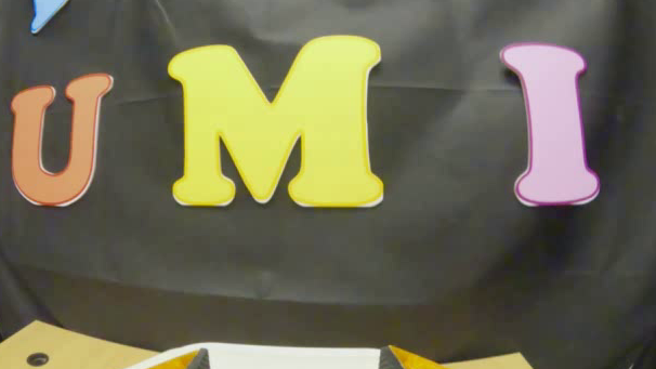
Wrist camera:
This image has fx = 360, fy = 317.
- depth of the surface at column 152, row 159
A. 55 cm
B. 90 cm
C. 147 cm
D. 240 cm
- A
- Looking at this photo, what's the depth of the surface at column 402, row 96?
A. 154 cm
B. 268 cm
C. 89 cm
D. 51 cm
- D
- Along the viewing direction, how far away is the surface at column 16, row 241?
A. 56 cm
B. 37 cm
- A
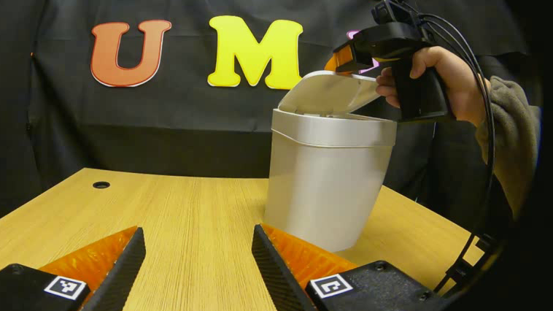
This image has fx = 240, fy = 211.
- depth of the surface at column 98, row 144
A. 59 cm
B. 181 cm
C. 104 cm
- A
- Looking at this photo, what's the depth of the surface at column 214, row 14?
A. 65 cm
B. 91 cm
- A
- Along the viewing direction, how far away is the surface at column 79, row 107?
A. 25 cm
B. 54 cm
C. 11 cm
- B
